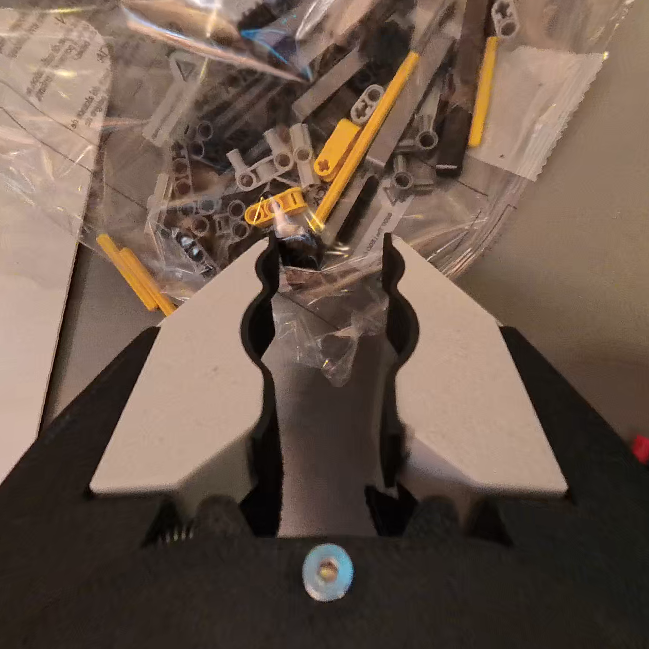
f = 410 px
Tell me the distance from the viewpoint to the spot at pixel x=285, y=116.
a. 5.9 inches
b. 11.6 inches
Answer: a.
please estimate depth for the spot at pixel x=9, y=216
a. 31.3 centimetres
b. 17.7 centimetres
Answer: b.
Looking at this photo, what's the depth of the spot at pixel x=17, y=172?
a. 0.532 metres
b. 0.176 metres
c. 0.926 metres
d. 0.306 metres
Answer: b.
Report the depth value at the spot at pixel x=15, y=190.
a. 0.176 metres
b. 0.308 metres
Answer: a.
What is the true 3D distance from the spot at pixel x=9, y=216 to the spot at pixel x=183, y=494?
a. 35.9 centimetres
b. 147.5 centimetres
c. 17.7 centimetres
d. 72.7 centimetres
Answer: c.
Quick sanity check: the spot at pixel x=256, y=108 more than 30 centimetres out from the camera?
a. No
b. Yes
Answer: a.
